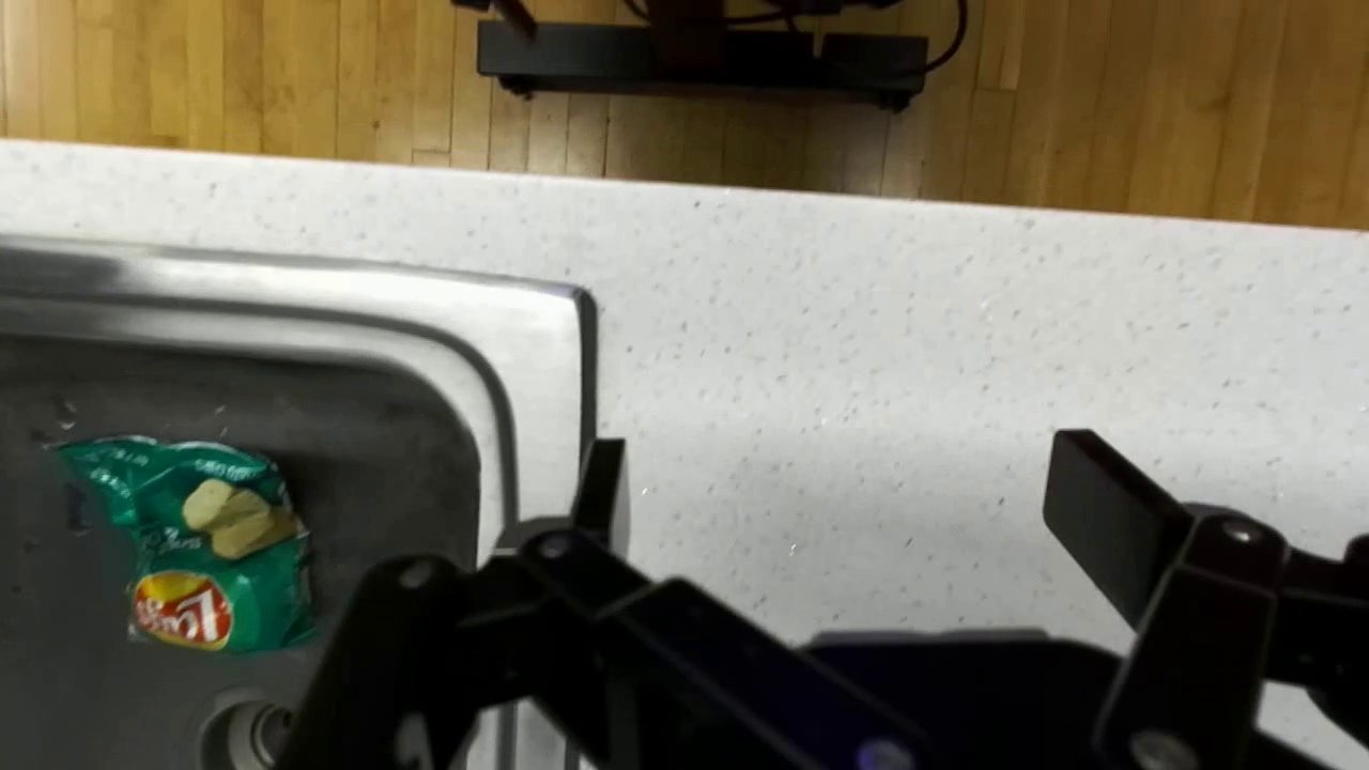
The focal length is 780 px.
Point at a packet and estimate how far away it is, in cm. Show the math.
Location: (220, 579)
Opposite edges: (179, 444), (188, 647)
Size in pixels = √((188 - 179)² + (647 - 444)²) = 203 px
Actual size ≈ 11.4 cm
Depth = focal length × actual size / size in pixels = 780 × 11.4 / 203 = 43.8 cm
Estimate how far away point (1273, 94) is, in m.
1.089
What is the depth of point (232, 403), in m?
0.463
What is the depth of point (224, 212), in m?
0.322
